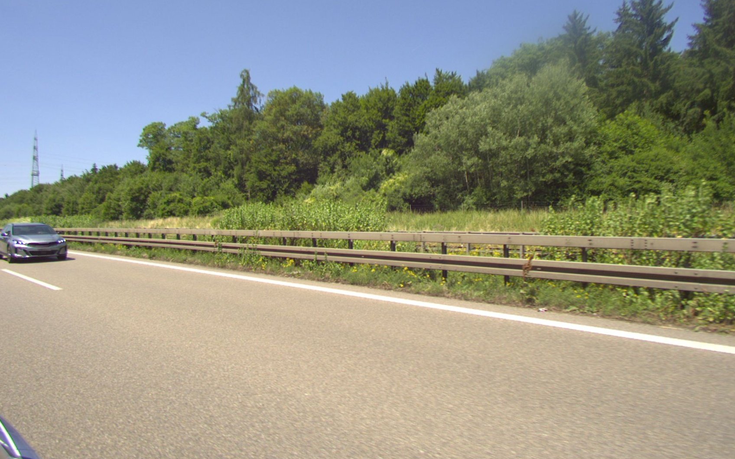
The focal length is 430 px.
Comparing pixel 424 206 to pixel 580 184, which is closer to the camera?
pixel 580 184

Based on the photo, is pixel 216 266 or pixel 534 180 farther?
pixel 534 180

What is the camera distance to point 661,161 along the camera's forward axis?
1238 inches

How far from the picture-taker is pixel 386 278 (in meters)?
9.44

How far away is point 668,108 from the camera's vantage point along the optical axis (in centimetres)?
4725

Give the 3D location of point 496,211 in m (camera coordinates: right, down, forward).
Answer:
(11.45, -1.58, 38.93)

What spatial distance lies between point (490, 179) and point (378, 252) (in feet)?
97.6

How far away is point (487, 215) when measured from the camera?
35984 mm

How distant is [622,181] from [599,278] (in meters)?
29.6

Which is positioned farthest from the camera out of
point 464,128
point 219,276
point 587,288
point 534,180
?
point 464,128

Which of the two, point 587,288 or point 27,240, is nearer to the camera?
point 587,288

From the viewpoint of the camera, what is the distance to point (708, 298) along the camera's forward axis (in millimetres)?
6085

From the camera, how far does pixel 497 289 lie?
7871 mm

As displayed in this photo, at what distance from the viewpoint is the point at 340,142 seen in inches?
2957

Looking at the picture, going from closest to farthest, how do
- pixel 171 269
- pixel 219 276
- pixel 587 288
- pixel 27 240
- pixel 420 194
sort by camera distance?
pixel 587 288
pixel 219 276
pixel 171 269
pixel 27 240
pixel 420 194

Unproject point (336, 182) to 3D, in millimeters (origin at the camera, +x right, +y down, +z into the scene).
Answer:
(-4992, -7385, 68491)

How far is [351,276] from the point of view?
32.6 feet

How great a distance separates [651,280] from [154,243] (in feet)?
55.0

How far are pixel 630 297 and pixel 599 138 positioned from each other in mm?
32460

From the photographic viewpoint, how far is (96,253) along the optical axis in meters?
20.4

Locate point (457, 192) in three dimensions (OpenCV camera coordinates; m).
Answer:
(8.22, -3.29, 40.01)

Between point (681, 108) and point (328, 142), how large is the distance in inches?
1965

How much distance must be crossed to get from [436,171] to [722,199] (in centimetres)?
2266
